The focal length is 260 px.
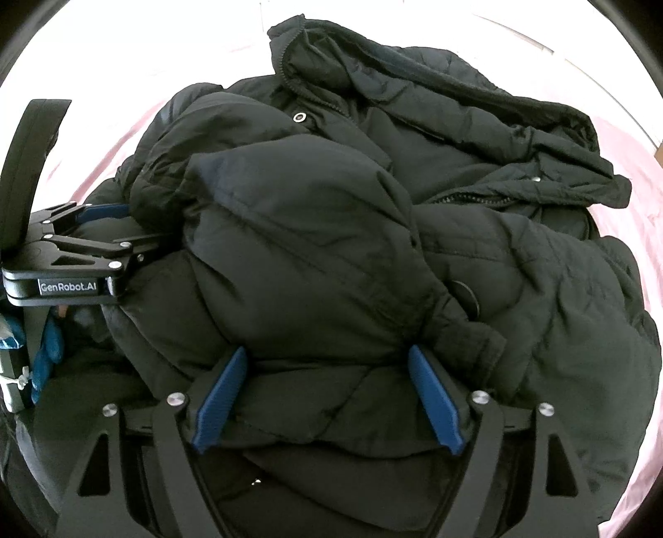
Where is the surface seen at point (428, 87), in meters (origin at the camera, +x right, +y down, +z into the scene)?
(0.096, -0.186, 0.185)

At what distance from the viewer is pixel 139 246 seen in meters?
0.119

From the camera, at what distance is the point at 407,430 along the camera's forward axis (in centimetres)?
9.3

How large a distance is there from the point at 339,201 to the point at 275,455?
0.374ft

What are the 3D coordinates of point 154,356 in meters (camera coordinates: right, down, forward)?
(-0.086, 0.038, 0.102)

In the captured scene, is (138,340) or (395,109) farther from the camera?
(395,109)

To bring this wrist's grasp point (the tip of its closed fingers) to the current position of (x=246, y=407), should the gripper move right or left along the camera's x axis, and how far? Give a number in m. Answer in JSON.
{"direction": "left", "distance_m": 0.036}

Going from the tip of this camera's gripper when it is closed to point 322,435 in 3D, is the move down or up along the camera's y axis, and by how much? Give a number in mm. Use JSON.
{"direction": "down", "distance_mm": 26}

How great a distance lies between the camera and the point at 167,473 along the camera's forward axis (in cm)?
4.0

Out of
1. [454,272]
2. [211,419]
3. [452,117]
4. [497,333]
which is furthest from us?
[452,117]

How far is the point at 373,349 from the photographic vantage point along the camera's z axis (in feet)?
0.345

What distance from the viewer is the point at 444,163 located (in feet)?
0.539

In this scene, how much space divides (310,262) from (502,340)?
8.8 centimetres

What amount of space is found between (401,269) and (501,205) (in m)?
0.103

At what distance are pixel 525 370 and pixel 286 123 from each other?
18.3 cm

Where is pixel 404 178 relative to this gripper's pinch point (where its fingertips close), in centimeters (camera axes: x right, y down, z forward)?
(4.8, -10.2, 2.5)

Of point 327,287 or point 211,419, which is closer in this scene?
point 211,419

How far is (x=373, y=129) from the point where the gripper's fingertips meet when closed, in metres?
0.166

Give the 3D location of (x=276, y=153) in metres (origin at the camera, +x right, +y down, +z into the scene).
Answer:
(-0.023, -0.056, 0.104)

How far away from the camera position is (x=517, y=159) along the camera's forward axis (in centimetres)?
15.3

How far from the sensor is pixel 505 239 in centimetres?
11.1

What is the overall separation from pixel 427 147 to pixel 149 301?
0.212 metres

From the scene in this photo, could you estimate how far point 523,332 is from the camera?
0.307 feet

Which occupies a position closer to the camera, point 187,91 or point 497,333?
point 497,333

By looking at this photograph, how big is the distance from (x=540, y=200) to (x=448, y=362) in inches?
5.17

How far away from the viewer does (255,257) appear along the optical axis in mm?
104

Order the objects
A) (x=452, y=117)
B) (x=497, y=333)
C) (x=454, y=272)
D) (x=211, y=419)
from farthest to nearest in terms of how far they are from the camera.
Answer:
(x=452, y=117) > (x=454, y=272) > (x=497, y=333) > (x=211, y=419)
